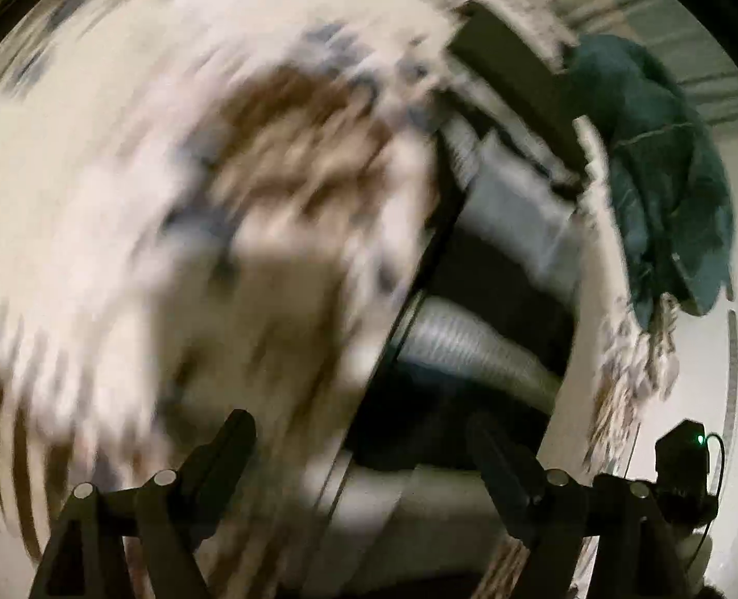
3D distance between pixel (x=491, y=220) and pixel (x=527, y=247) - 0.06 metres
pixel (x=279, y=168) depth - 0.16 metres
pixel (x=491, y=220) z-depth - 0.24 metres
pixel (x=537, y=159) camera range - 0.31 metres
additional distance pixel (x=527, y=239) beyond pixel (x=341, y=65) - 0.08 metres
